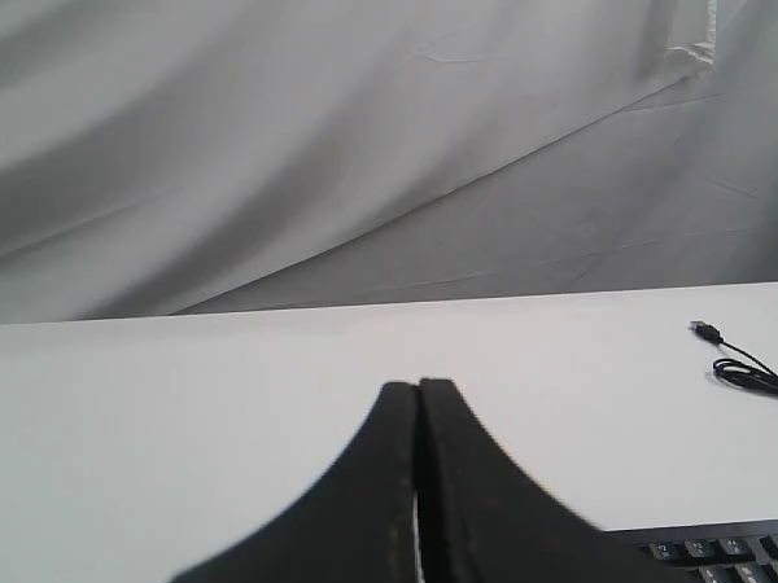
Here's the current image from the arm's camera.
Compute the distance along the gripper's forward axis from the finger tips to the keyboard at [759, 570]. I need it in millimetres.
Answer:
72 mm
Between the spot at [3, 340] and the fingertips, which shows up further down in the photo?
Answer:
the fingertips
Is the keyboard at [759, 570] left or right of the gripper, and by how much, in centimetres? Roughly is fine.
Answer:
right 12 cm
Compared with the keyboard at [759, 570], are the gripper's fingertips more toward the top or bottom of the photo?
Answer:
top
